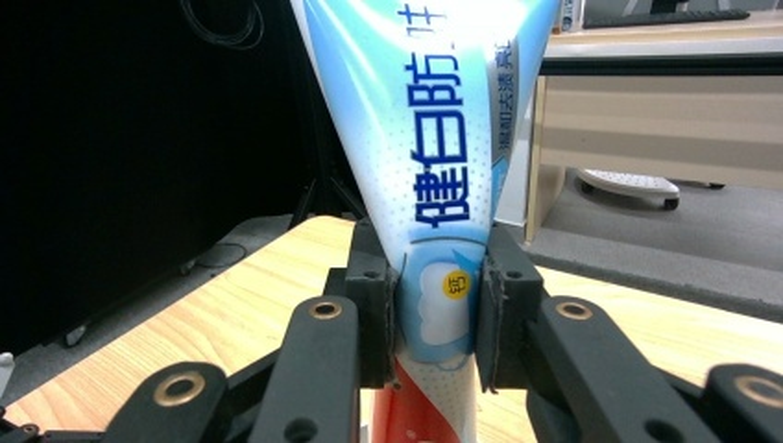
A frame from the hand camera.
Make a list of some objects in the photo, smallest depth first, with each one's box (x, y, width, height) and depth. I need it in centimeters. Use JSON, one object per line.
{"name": "beige desk", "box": [7, 218, 776, 225], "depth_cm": 38.0}
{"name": "beige desk", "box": [526, 11, 257, 231], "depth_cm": 112.7}
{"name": "black cable", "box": [181, 0, 83, 50], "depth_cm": 132.8}

